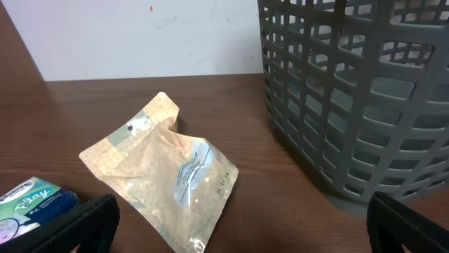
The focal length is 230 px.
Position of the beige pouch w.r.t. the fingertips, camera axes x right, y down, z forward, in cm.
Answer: [-7.7, 1.6, 18.4]
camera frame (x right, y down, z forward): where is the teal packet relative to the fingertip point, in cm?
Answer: [-18.7, 4.0, 13.0]
